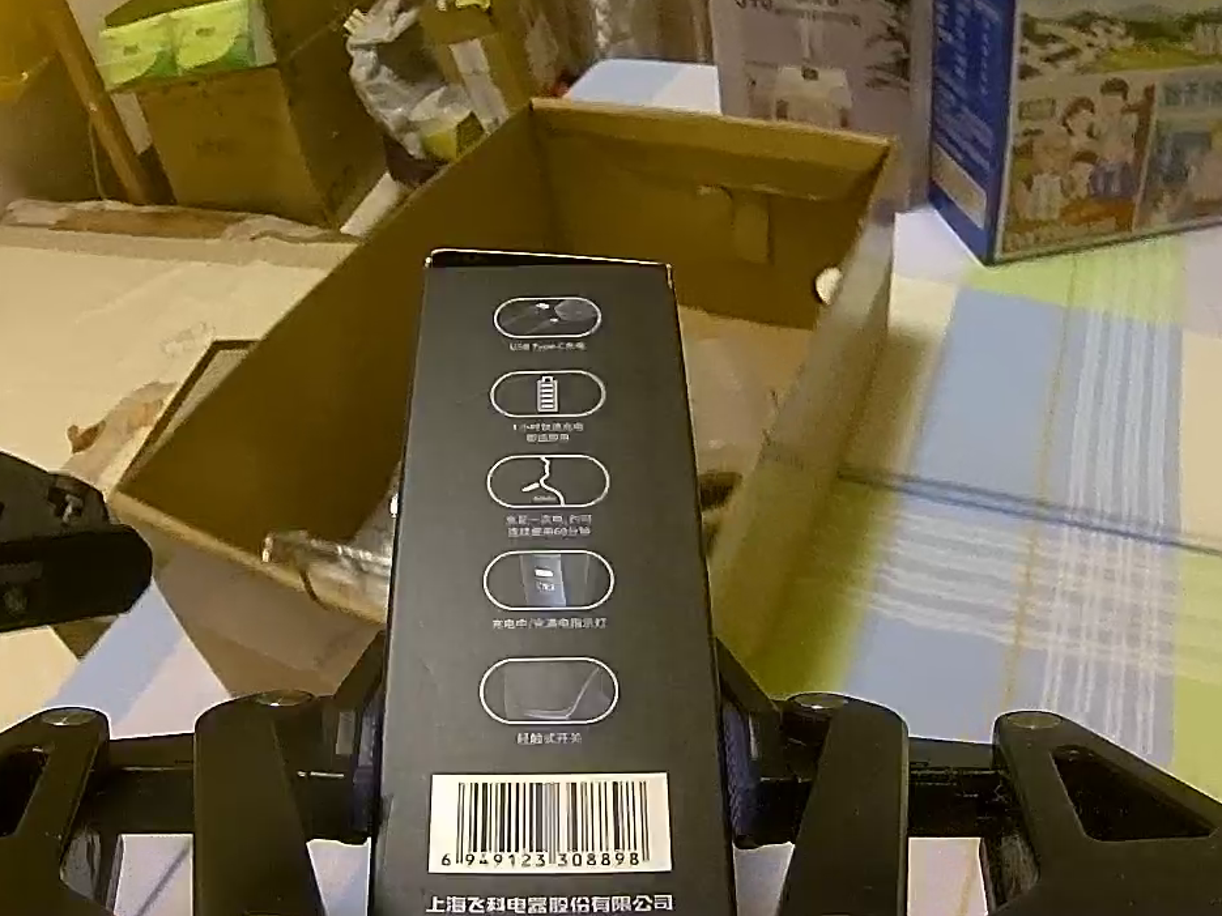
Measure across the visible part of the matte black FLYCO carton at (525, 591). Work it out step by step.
Real span ≈ 3.7 cm
Edge pixels: (392, 589), (706, 594)
Span in the image = √((706 − 392)² + (594 − 589)²) = 314 px
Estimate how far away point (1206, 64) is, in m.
0.48
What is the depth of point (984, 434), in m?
0.47
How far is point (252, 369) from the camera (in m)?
0.39
